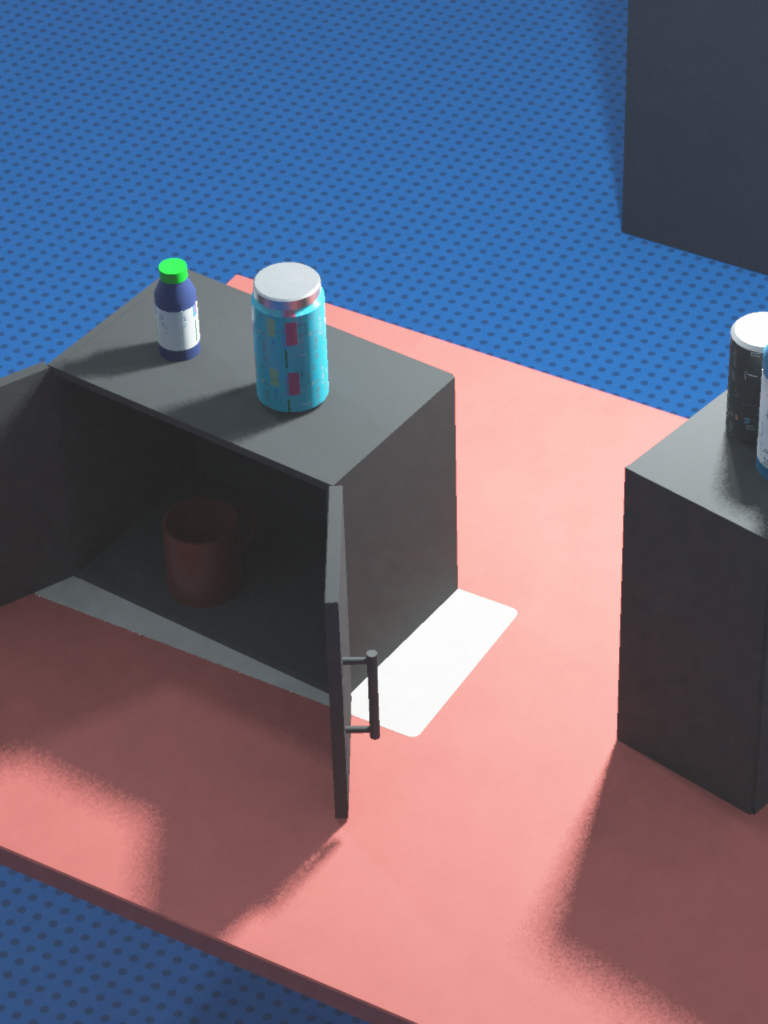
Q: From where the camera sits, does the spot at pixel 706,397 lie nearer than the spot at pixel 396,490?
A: No.
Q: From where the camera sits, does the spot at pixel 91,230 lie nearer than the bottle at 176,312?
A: No.
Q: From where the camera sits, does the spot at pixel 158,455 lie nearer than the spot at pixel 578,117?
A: Yes.
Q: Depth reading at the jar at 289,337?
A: 3.18 metres.
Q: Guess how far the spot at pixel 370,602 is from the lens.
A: 3.32 metres.
